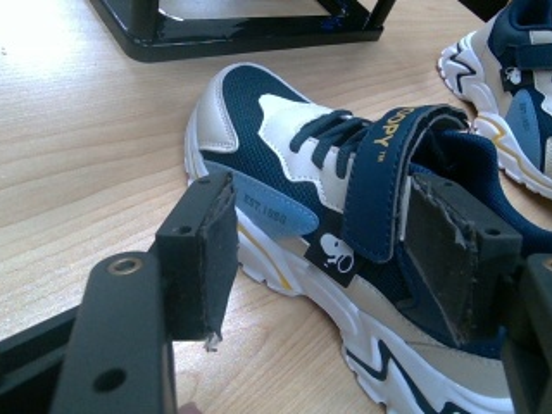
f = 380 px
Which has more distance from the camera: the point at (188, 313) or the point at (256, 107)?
the point at (256, 107)
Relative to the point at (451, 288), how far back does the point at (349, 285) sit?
approx. 0.080 m
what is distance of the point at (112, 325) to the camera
approx. 0.060 m
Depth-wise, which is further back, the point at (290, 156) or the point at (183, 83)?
the point at (183, 83)
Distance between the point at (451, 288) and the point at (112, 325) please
approx. 0.071 m
